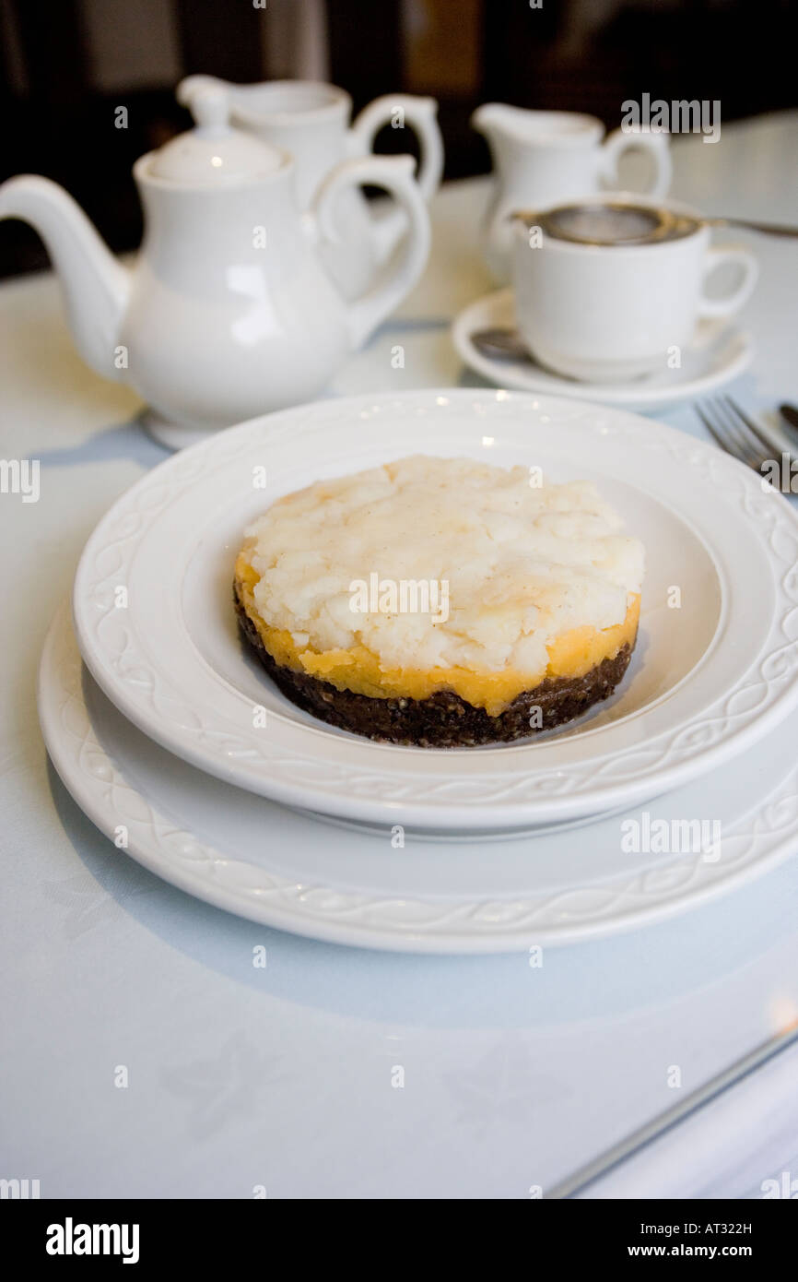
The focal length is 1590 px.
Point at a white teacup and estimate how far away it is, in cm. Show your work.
Position in the image: (617, 285)
Opposite edges: (515, 295), (756, 269)
Apparent size = √((756 - 515)² + (295 - 269)²) = 242 px
True size ≈ 10.6 cm
Distance from the camera = focal length × true size / apparent size = 1590 × 10.6 / 242 = 69.6 cm
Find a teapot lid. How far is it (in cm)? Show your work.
Position in the image: (214, 148)
Opposite edges: (154, 151), (285, 153)
Apparent size = √((285 - 154)² + (153 - 151)²) = 131 px
True size ≈ 5.3 cm
Distance from the camera = focal length × true size / apparent size = 1590 × 5.3 / 131 = 64.3 cm
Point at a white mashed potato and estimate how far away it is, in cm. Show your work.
Position in the image: (452, 544)
Opposite edges: (249, 559), (640, 567)
Apparent size = √((640 - 249)² + (567 - 559)²) = 391 px
True size ≈ 12.9 cm
Distance from the camera = focal length × true size / apparent size = 1590 × 12.9 / 391 = 52.5 cm
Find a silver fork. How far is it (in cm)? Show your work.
Position in the image: (736, 433)
Opposite edges: (698, 401), (779, 463)
Apparent size = √((779 - 698)² + (463 - 401)²) = 102 px
True size ≈ 4.3 cm
Distance from the camera = focal length × true size / apparent size = 1590 × 4.3 / 102 = 67.0 cm
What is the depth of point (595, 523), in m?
0.54
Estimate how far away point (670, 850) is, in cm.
47.0
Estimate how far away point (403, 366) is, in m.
0.76
